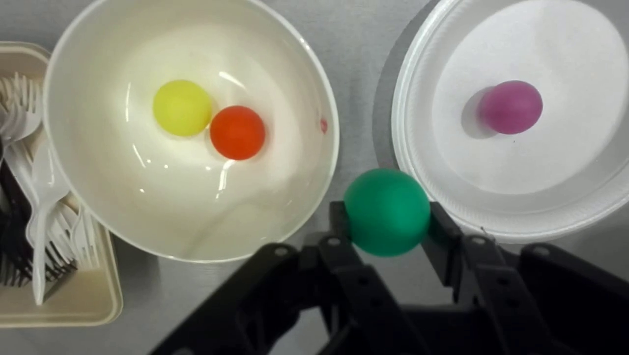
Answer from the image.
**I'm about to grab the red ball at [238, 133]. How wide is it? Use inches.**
1.5 inches

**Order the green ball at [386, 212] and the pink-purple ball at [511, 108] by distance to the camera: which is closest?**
the green ball

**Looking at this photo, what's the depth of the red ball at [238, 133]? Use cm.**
25.2 centimetres

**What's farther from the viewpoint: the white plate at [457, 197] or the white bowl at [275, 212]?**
the white plate

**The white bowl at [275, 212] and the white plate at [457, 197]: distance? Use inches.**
6.1 inches

